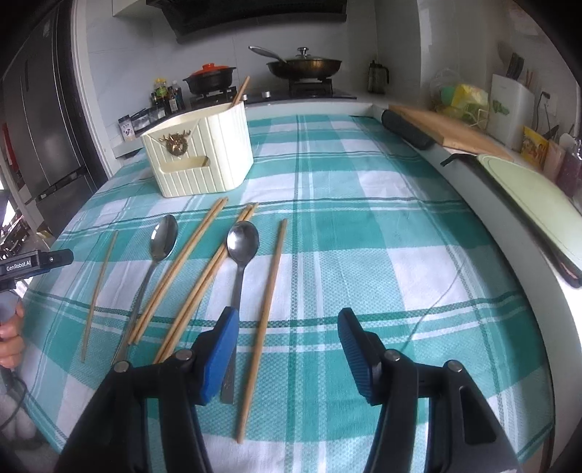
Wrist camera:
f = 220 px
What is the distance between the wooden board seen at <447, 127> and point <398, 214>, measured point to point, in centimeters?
about 31 centimeters

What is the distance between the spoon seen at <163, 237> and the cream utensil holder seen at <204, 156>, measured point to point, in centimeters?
about 13 centimeters

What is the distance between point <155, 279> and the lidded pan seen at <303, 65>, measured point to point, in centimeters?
about 87 centimeters

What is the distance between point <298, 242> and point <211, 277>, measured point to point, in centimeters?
about 10 centimeters

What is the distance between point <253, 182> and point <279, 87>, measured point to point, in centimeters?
about 102 centimeters

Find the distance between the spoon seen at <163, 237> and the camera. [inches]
about 10 inches

